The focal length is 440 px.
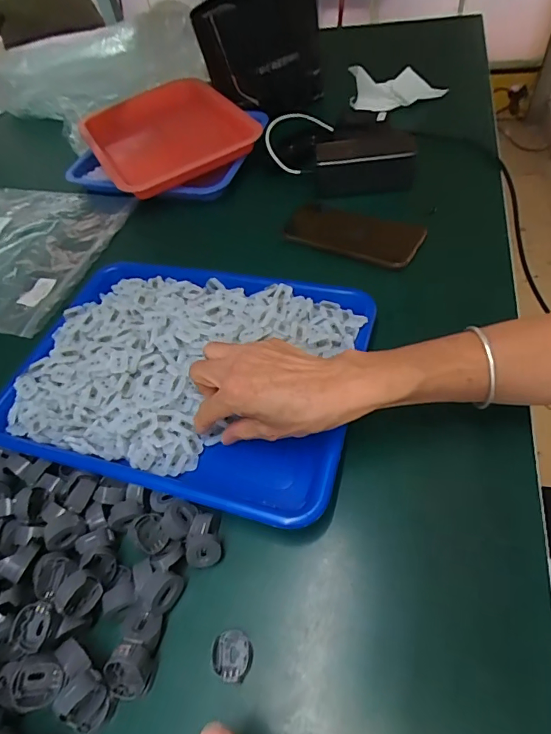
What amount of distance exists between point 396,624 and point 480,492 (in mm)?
116

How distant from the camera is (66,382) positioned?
1.364 feet

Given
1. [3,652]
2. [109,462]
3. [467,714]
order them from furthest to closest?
[109,462] > [3,652] > [467,714]

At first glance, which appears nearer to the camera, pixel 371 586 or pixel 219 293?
pixel 371 586

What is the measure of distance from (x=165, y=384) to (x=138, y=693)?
0.224 meters

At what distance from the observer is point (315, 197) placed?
2.015 feet

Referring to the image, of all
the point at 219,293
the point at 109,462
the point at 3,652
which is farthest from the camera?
the point at 219,293

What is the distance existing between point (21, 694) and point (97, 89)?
3.209ft

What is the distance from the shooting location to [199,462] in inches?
14.87

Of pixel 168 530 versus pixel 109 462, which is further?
pixel 109 462

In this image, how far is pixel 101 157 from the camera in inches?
25.41

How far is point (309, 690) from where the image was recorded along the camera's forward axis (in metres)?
0.280

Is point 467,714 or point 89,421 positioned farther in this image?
point 89,421

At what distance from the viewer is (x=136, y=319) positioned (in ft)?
1.481

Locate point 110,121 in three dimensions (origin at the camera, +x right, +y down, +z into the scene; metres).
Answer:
(-0.280, -0.417, 0.746)

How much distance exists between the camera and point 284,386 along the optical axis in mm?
321

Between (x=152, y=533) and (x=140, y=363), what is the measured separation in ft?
0.518

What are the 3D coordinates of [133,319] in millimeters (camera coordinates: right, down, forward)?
(-146, -49, 452)

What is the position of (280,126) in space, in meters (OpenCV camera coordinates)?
(0.007, -0.351, 0.640)

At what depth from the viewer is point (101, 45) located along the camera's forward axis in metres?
0.824

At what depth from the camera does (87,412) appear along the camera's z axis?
0.398 m

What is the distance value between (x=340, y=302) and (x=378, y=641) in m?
0.296
